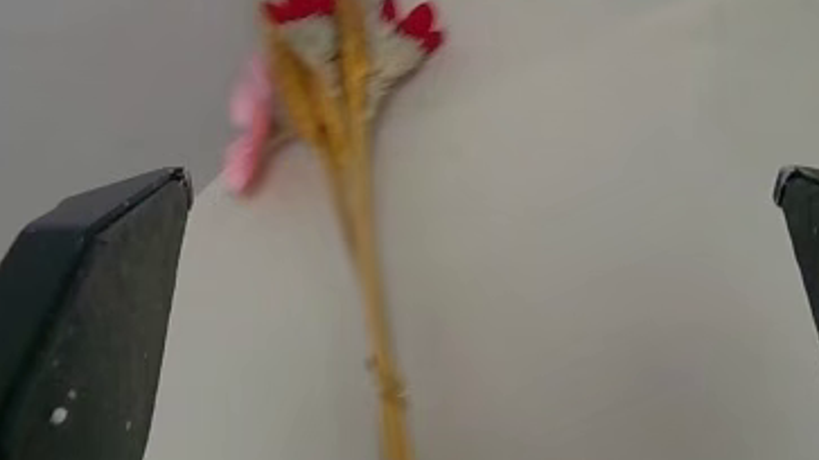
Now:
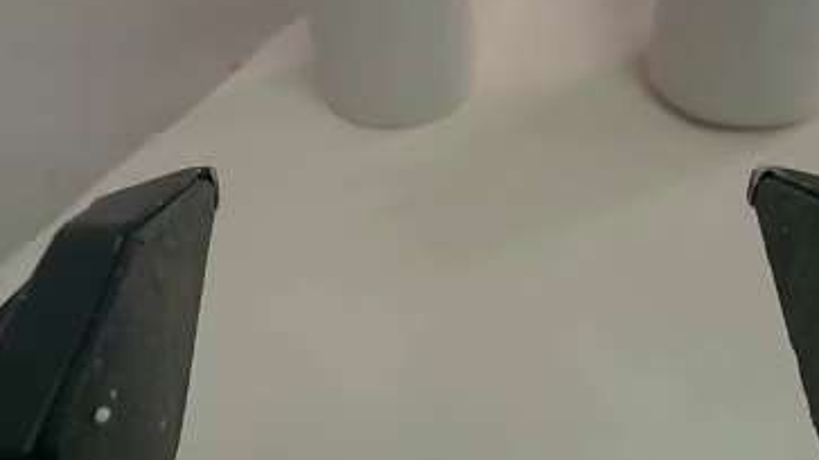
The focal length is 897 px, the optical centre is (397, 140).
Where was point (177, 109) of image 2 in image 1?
out of view
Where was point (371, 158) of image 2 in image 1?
[672, 22]
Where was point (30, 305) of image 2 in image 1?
on the gripper
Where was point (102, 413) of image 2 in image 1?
on the gripper
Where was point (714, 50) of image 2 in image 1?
out of view
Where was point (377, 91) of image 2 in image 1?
out of view
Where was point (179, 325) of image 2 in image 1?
on the gripper
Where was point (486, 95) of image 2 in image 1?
out of view
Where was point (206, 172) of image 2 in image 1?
on the gripper
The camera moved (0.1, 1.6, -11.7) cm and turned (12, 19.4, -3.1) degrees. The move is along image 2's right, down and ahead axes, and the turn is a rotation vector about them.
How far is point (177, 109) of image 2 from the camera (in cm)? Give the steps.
In image 1: out of view, so can't triangulate
Depth by eye ≈ 43.7 cm
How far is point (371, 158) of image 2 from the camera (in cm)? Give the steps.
In image 1: (672, 22)
Lens distortion: small
Corrected for the turn = (672, 22) rotated by (-12, -19.4, 3.1) degrees = (359, 220)
Shift in y = 220 - 158 = 62 px
Pixels from centre = 220 - 140 = 80 px
Depth = (focal length · move down - pixels from centre · move ahead) / shift = (897 · 1.6 - 80 · (-11.7)) / 62 = (1435.2 - (-936)) / 62 = 2371.2 / 62 = 38.2 cm
